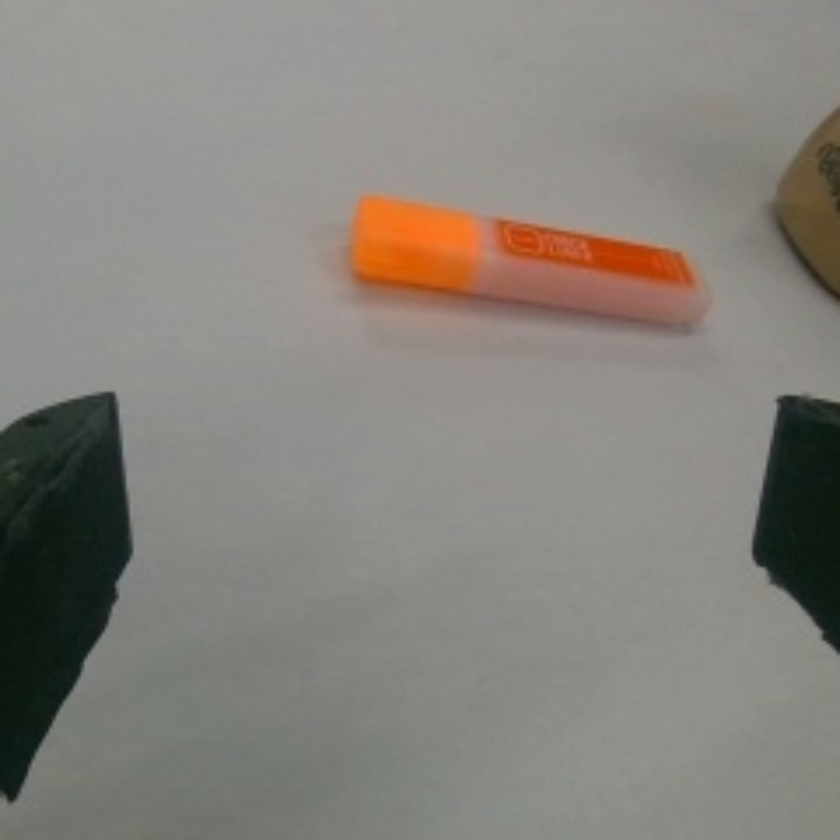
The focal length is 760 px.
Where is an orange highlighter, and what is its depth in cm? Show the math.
Position in the image: (460, 253)
Opposite edges: (356, 235), (705, 293)
Span in pixels = sqrt((705 - 356)^2 + (293 - 235)^2) = 354 px
Actual span: about 11.2 cm
Distance from the camera = focal length * actual span / span in pixels = 760 * 11.2 / 354 = 24.0 cm
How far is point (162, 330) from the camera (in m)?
0.21
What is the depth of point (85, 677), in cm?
14.6
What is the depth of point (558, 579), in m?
0.18
